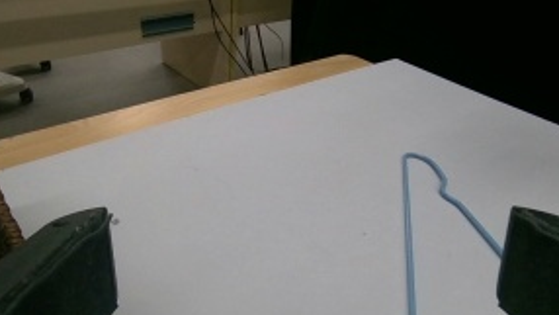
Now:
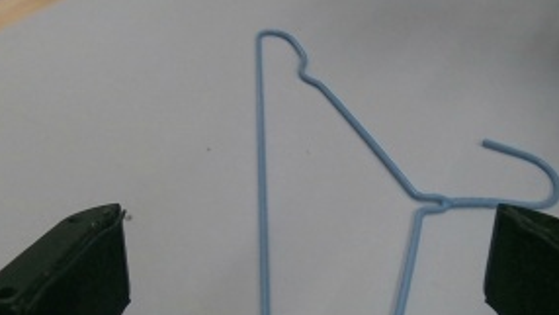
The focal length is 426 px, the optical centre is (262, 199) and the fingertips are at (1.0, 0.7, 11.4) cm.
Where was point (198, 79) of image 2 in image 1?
[354, 179]
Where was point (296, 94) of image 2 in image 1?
[437, 207]
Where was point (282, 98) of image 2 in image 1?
[425, 208]
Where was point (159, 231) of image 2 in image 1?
[322, 288]
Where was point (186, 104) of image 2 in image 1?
[344, 196]
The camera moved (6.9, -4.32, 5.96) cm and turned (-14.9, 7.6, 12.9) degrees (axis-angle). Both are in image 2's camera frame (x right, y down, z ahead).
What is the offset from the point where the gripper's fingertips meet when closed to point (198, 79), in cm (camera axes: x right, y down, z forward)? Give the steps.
Match in image 1: (354, 179)
Lens distortion: small
With the camera's turn undone = (354, 179) rotated by (14.9, -7.6, -12.9) degrees = (280, 51)
Shift in x = 280 − 198 = 82 px
Pixels from centre = 280 − 262 = 18 px
Depth = (focal length × move right − pixels from centre × move ahead) ÷ shift = (426 × 6.9 − 18 × 5.96) ÷ 82 = (2939.4 − 107.28) ÷ 82 = 2832.12 ÷ 82 = 34.5 cm
Right of the camera = (x − centre x) × depth ÷ focal length = (198 − 262) × 34.5 ÷ 426 = -5.2 cm
Down from the camera = (y − centre y) × depth ÷ focal length = (79 − 199) × 34.5 ÷ 426 = -9.7 cm
Offset = (right, down, depth) − fingertips = (-5.2, -9.7, 34.5) − (1.0, 0.7, 11.4) = (-6.2, -10.4, 23.1) cm
Would the fingertips close on that exact spot? no
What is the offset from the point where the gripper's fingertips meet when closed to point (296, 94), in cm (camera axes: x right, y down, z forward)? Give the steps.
Match in image 1: (437, 207)
Lens distortion: small
With the camera's turn undone = (437, 207) rotated by (14.9, -7.6, -12.9) degrees = (365, 64)
Shift in x = 365 − 296 = 69 px
Pixels from centre = 365 − 262 = 103 px
Depth = (focal length × move right − pixels from centre × move ahead) ÷ shift = (426 × 6.9 − 103 × 5.96) ÷ 69 = (2939.4 − 613.88) ÷ 69 = 2325.52 ÷ 69 = 33.7 cm
Right of the camera = (x − centre x) × depth ÷ focal length = (296 − 262) × 33.7 ÷ 426 = 2.7 cm
Down from the camera = (y − centre y) × depth ÷ focal length = (94 − 199) × 33.7 ÷ 426 = -8.3 cm
Offset = (right, down, depth) − fingertips = (2.7, -8.3, 33.7) − (1.0, 0.7, 11.4) = (1.7, -9.0, 22.3) cm
Would the fingertips close on that exact spot? no
